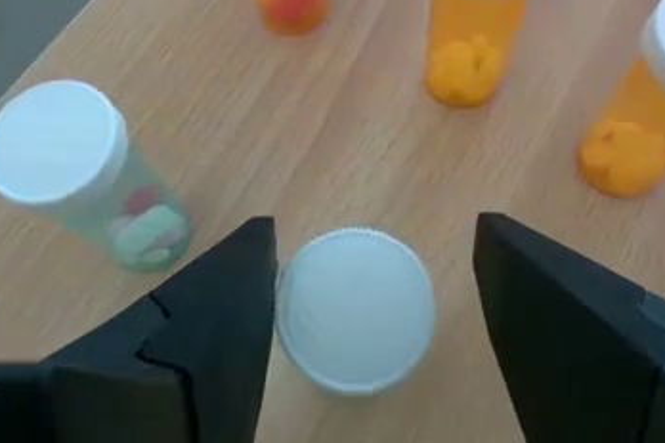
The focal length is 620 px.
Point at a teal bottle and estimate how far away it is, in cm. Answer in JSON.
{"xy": [354, 314], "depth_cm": 9.9}
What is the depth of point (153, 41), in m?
0.20
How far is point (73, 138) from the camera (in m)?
0.12
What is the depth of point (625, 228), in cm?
16.2
